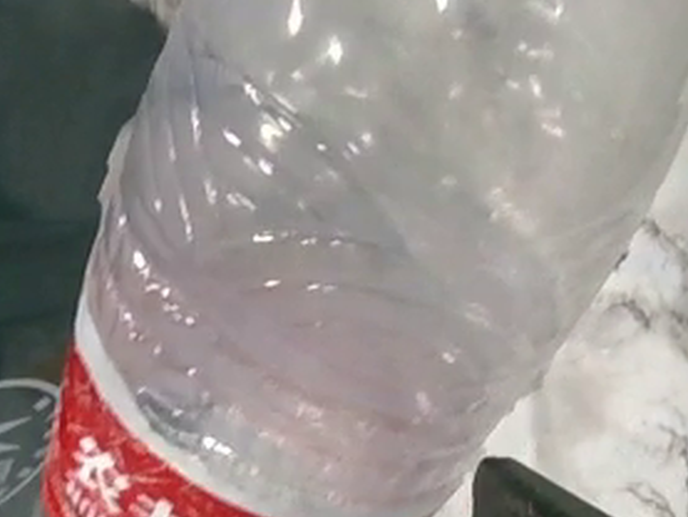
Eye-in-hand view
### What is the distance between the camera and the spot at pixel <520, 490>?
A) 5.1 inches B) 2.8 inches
A)

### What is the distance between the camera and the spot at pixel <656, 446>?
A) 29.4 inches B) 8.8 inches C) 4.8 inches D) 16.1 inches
D)

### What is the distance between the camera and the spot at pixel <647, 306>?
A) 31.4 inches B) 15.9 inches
B)

